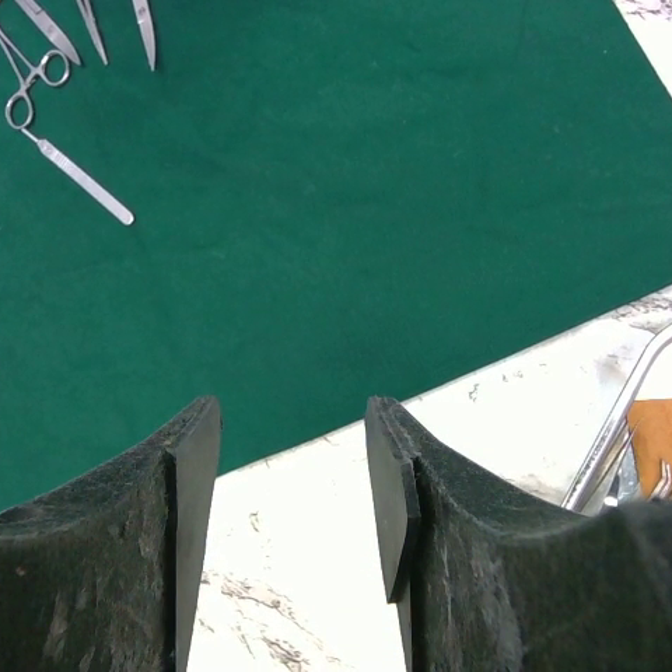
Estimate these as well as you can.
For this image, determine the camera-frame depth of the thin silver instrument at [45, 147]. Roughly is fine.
roughly 39cm
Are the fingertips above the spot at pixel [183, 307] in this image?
no
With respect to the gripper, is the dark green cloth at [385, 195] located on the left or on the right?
right
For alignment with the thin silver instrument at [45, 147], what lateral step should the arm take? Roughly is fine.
18cm to the left
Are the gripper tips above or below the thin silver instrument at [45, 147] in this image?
below
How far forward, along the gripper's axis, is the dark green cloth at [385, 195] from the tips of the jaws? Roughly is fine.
roughly 17cm
